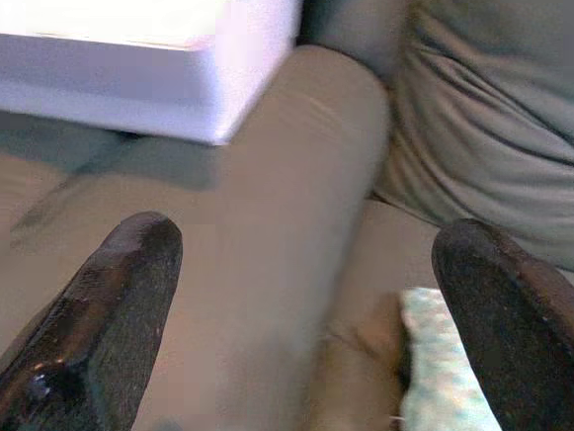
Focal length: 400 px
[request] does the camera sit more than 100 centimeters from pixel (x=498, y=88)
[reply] no
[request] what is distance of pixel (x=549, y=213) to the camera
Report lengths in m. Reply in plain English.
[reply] Pixel (x=549, y=213) lies at roughly 0.533 meters from the camera.
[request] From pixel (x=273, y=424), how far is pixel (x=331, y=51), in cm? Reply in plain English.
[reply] The distance from pixel (x=273, y=424) to pixel (x=331, y=51) is 50.3 centimeters.
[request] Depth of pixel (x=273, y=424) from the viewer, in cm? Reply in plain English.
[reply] Pixel (x=273, y=424) sits 27.8 centimeters from the camera.
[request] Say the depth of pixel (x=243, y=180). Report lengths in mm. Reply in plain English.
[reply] In camera coordinates, pixel (x=243, y=180) has a depth of 356 millimeters.
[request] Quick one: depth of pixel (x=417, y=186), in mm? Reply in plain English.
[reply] From where the picture was taken, pixel (x=417, y=186) is about 579 millimeters away.
